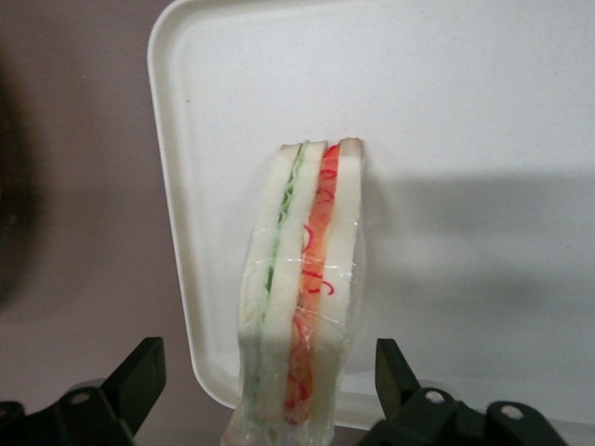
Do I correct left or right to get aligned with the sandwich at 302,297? Right!
